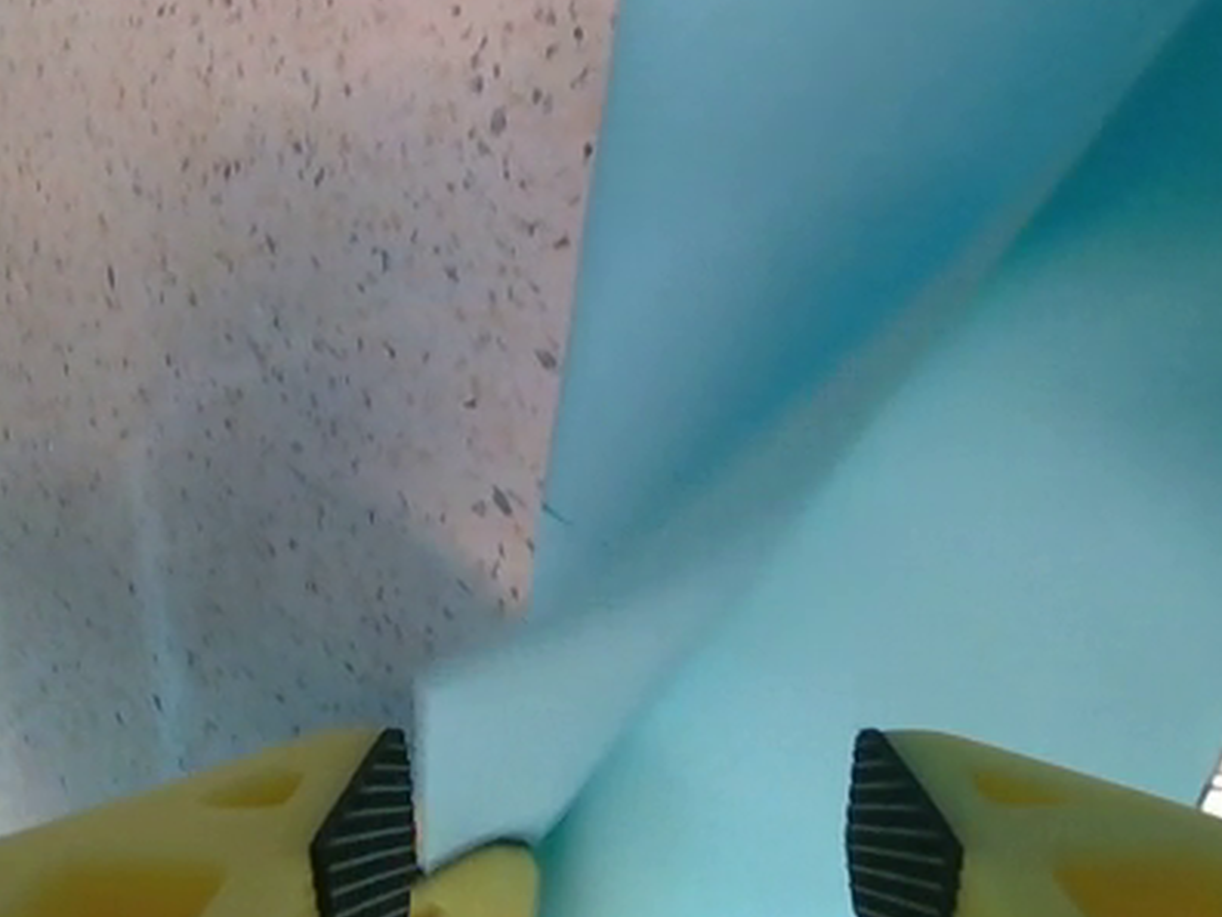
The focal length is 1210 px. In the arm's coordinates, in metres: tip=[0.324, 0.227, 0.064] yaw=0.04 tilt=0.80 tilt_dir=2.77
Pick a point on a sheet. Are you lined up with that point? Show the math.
Sheet: at (1010, 424)
Where the gripper would land if lowered straight down: (978, 588)
Error right in the image ≈ 0.004 m
Error up in the image ≈ 0.019 m
Image right, in the arm's axes = (cos(yaw), sin(yaw)) = (cos(0.04), sin(0.04)) = (0.999, 0.040)
Image up, in the arm's axes = (-sin(yaw), cos(yaw)) = (-0.040, 0.999)
Move = error right × image right + error up × image up = 0.004 × (0.999, 0.040) + 0.019 × (-0.040, 0.999) = (0.003, 0.019) m
New position = tip + move = (0.324, 0.227) + (0.003, 0.019) = (0.327, 0.246) m
Distance to move = √(0.003² + 0.019²) = 0.019 m
Lined up (within 0.02 m)? 0.019 < 0.02, so yes
